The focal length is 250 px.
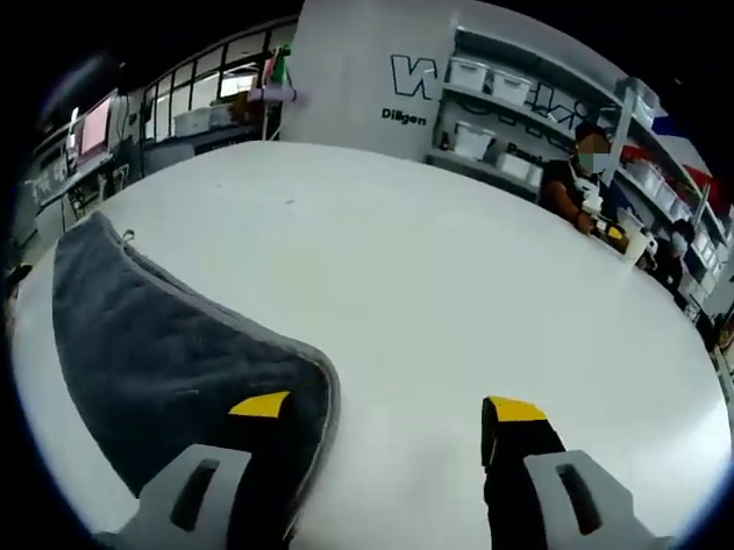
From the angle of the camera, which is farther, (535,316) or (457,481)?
(535,316)

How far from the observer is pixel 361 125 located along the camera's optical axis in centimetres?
224.5

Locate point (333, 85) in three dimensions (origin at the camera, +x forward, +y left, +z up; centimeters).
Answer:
(201.7, 39.2, 201.2)

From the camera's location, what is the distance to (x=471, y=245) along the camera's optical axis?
335mm

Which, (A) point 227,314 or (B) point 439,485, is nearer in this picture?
(B) point 439,485

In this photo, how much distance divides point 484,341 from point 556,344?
0.10 meters

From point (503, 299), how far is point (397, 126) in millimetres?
2454

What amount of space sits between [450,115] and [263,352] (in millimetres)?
2525

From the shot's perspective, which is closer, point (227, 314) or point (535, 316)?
point (227, 314)

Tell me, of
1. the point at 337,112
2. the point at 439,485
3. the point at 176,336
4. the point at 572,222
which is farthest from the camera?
the point at 337,112

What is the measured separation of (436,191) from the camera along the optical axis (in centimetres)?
53.3

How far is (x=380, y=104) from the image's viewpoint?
2059 mm

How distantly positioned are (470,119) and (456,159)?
0.72 m

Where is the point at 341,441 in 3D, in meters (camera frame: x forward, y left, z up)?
(0.120, 0.017, -0.097)

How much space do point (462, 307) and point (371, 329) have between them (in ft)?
0.32

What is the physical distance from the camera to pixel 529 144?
1.75 meters

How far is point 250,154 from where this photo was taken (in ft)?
2.25

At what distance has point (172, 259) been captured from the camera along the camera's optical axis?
225 mm

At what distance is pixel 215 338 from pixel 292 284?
93 mm

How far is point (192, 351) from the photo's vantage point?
0.430ft

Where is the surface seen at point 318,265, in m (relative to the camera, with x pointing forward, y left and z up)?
(0.249, 0.050, 0.010)

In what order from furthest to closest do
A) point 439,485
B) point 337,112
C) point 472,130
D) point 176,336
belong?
point 337,112 → point 472,130 → point 176,336 → point 439,485

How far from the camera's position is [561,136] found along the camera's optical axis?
5.062ft
